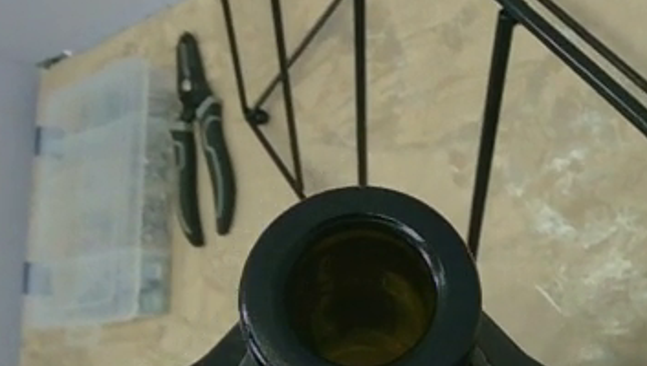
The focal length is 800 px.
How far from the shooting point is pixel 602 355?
38.5 cm

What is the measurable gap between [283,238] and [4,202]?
762 millimetres

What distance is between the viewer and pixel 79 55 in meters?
0.778

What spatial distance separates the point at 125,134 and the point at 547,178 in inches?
13.66

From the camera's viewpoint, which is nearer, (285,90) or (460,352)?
(460,352)

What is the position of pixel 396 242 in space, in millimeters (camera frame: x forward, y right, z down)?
(103, 10, 8)

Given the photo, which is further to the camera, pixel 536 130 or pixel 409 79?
pixel 409 79

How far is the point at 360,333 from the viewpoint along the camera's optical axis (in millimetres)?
121

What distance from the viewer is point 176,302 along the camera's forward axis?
24.01 inches

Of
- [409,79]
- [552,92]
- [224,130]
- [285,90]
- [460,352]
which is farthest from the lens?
[224,130]

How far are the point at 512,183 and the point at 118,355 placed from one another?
0.367 metres

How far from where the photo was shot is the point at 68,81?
77.8 centimetres

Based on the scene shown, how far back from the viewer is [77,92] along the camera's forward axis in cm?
68.0

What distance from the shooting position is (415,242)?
0.334ft

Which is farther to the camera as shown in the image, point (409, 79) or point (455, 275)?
point (409, 79)

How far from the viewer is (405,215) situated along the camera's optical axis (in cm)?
10.3

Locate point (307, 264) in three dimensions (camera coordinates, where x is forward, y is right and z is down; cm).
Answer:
(10.3, -0.2, 1.0)

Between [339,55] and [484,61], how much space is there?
11.6 cm

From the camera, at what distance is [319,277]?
10.7 centimetres

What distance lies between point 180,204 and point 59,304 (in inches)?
5.15

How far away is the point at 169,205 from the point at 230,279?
0.087m

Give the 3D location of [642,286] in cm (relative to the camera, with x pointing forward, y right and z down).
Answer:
(37.6, 15.3, 4.9)

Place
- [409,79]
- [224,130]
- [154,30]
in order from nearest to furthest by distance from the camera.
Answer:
1. [409,79]
2. [224,130]
3. [154,30]
